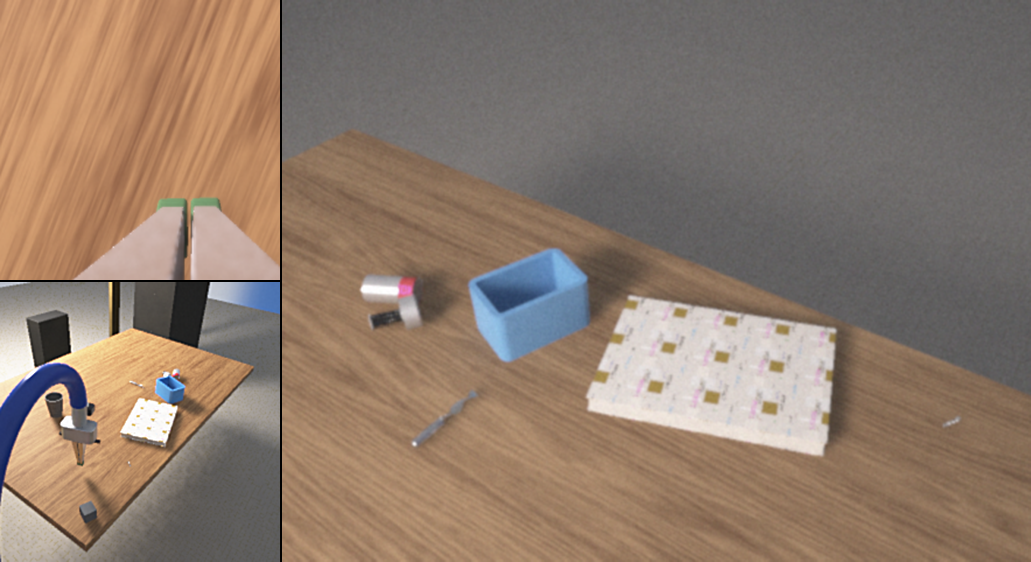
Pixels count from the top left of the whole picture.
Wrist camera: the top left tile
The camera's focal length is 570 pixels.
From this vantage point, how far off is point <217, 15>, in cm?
Close to 18.0 cm.
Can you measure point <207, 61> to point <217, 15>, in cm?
It comes to 1.5 cm.
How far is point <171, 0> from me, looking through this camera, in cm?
Point <171, 0> sits about 18.1 cm away.
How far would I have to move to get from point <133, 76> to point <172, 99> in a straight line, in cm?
Straight line: 1.5 cm.
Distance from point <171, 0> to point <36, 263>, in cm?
It comes to 9.8 cm.
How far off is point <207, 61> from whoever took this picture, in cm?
Looks like 18.3 cm.
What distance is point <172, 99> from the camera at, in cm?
Around 18.6 cm.
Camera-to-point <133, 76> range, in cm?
Roughly 18.7 cm.
